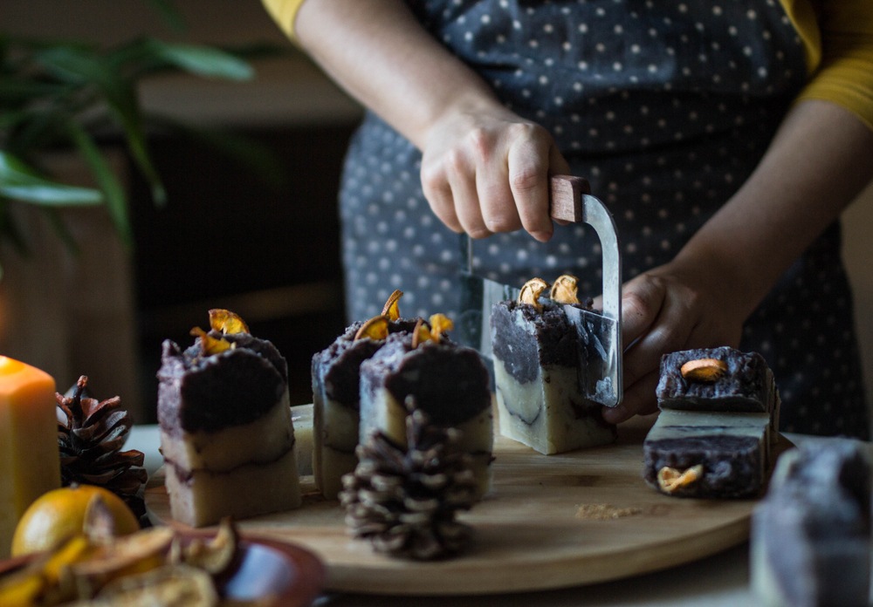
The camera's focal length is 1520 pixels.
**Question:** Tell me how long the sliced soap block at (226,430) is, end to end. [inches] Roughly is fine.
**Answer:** 4 in

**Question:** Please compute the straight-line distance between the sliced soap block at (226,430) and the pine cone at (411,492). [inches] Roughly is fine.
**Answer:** 5 in

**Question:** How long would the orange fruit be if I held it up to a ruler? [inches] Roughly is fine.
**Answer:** 2 in

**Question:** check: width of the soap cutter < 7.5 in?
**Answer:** yep

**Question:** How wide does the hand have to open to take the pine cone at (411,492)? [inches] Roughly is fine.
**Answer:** 2 in

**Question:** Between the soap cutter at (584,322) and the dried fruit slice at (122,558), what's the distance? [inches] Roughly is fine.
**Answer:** 13 in

